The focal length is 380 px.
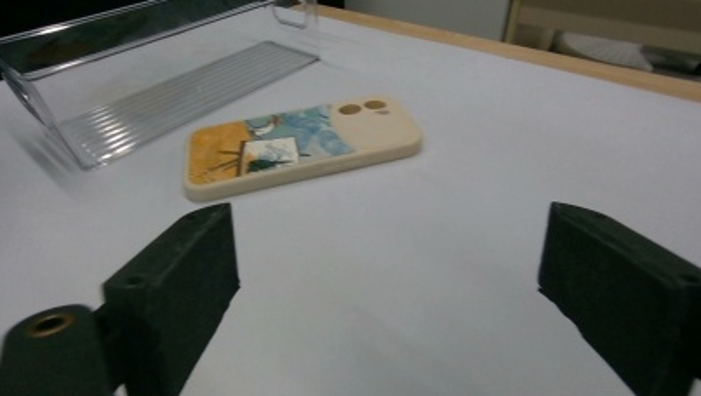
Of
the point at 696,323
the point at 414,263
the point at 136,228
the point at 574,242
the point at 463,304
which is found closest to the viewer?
the point at 696,323

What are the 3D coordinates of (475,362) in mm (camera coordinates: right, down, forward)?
(54, 71, 161)

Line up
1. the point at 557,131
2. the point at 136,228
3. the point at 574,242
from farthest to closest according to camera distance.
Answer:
the point at 557,131
the point at 136,228
the point at 574,242

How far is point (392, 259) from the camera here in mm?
204

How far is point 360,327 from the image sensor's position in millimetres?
176

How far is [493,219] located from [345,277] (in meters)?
0.095

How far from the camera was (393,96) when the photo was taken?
34.2 centimetres

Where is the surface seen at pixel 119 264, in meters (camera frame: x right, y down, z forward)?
(-0.130, 0.038, 0.213)

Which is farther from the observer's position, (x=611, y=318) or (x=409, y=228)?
(x=409, y=228)

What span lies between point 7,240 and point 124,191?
6.8 cm

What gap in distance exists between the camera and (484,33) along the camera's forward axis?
4.572ft

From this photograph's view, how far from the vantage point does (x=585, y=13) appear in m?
1.200

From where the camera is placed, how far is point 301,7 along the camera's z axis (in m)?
0.369

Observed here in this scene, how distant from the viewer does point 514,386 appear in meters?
0.153

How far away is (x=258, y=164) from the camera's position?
0.839 feet

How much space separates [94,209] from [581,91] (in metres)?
0.395

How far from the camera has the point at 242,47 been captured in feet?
1.118

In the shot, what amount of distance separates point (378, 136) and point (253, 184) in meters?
0.094

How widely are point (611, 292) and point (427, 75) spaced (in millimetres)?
326

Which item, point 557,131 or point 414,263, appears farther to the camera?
point 557,131

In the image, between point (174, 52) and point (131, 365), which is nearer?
point (131, 365)

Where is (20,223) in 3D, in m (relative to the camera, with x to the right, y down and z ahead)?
(-0.212, 0.016, 0.244)

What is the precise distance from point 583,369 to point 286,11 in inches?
14.19
